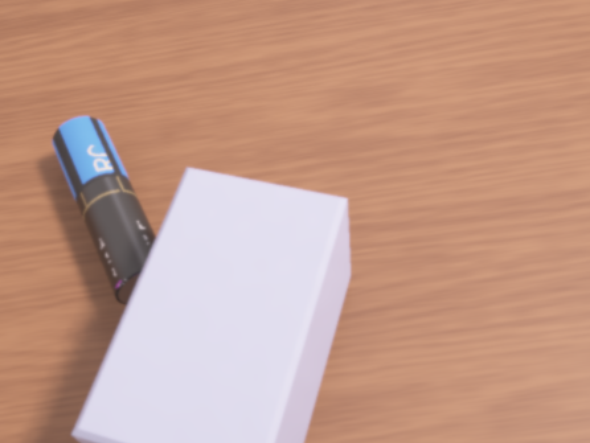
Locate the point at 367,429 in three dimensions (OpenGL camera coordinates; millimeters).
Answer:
(19, -55, -208)

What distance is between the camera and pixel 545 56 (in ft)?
0.885

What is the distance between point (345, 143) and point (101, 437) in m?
0.131

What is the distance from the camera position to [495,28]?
10.96 inches

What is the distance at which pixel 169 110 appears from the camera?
0.271 m

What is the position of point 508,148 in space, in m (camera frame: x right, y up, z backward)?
(0.068, 0.023, -0.251)

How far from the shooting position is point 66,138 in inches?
9.68

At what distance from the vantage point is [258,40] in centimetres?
28.5

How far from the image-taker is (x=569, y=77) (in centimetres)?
26.4

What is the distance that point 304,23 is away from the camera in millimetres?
288

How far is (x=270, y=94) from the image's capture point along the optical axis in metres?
0.271

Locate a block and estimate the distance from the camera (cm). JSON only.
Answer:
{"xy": [224, 345], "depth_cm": 17.5}

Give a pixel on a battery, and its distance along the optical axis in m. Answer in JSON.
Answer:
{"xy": [105, 201], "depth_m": 0.231}
